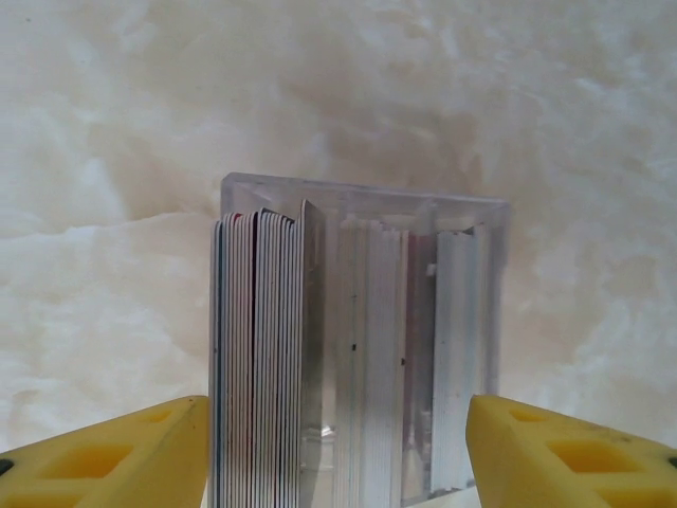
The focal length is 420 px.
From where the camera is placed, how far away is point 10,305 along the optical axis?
14.9 cm

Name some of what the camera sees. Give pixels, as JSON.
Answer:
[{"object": "clear plastic box", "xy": [423, 319]}]

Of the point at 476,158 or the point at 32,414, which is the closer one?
the point at 32,414

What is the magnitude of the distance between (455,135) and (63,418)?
0.658ft

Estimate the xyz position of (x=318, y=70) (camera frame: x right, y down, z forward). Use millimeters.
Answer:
(-8, -80, 176)

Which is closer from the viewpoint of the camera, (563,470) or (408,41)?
(563,470)

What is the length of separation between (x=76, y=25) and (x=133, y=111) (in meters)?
0.036

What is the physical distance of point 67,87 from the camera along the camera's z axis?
15.2 centimetres

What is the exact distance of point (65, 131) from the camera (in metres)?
0.152

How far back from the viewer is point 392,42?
0.185m

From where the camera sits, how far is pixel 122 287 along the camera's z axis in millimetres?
159

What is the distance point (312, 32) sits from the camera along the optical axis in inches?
6.90

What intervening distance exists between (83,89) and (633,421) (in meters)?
0.310

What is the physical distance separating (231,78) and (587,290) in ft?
0.663

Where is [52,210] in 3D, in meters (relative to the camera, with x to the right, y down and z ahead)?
(-0.106, -0.018, 0.152)

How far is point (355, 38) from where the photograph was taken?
0.180 m

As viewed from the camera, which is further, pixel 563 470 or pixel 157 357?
pixel 157 357

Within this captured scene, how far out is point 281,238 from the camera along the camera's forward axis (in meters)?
0.104
